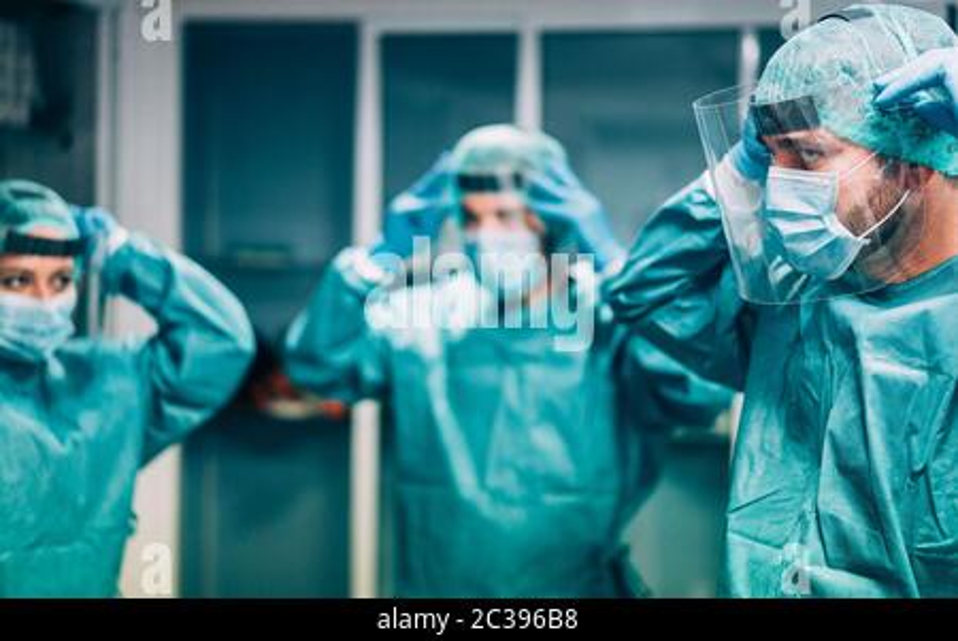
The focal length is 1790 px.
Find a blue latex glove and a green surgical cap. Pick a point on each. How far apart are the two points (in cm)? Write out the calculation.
Blue latex glove: pixel (573, 214), depth: about 233.1 cm
Green surgical cap: pixel (503, 152), depth: about 235.3 cm
Difference across the image: about 12.3 cm
Depth difference = 235.3 - 233.1 = 2.2 cm
Distance = sqrt(difference across the image^2 + depth difference^2) = sqrt(12.3^2 + 2.2^2) = 12.5 cm
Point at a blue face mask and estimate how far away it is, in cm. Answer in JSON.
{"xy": [814, 220], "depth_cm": 185.5}
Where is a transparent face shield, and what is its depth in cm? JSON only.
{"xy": [810, 199], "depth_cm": 185.5}
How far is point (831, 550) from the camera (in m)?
1.905
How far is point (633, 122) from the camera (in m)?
2.761
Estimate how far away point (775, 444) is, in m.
1.972
